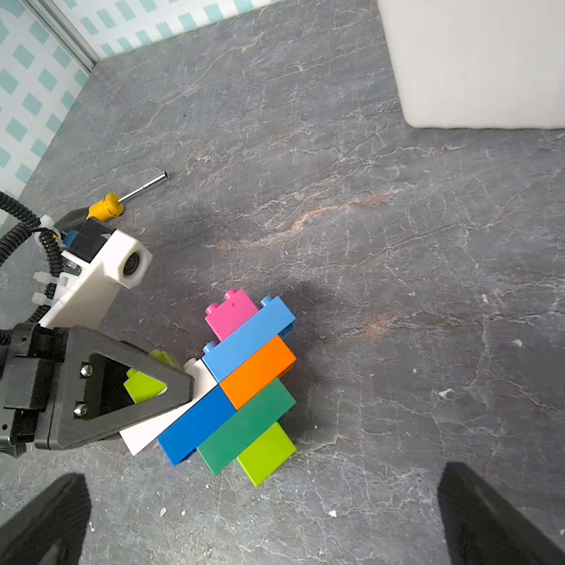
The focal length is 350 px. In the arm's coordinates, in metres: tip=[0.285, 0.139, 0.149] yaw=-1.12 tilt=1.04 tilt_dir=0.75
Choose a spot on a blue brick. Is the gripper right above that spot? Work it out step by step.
Blue brick: at (213, 410)
Going straight down, the gripper lands at: (365, 505)
Error right in the image: about -0.069 m
Error up in the image: about 0.046 m
Image right, in the arm's axes = (cos(yaw), sin(yaw)) = (cos(-1.12), sin(-1.12)) = (0.436, -0.900)
Image up, in the arm's axes = (-sin(yaw), cos(yaw)) = (0.900, 0.436)
Move = error right * image right + error up * image up = -0.069 * (0.436, -0.900) + 0.046 * (0.900, 0.436) = (0.011, 0.082) m
Goal = tip + move = (0.285, 0.139) + (0.011, 0.082) = (0.296, 0.221) m
Length of the move = sqrt(0.011^2 + 0.082^2) = 0.083 m
Lined up (within 0.02 m)? 0.083 >= 0.02, so no
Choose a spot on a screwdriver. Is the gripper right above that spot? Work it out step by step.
Screwdriver: at (108, 206)
Going straight down, the gripper lands at: (365, 505)
Error right in the image: about -0.266 m
Error up in the image: about 0.304 m
Image right, in the arm's axes = (cos(yaw), sin(yaw)) = (cos(-1.12), sin(-1.12)) = (0.436, -0.900)
Image up, in the arm's axes = (-sin(yaw), cos(yaw)) = (0.900, 0.436)
Move = error right * image right + error up * image up = -0.266 * (0.436, -0.900) + 0.304 * (0.900, 0.436) = (0.158, 0.372) m
Goal = tip + move = (0.285, 0.139) + (0.158, 0.372) = (0.443, 0.511) m
Length of the move = sqrt(0.158^2 + 0.372^2) = 0.404 m
Lined up (within 0.02 m)? 0.404 >= 0.02, so no
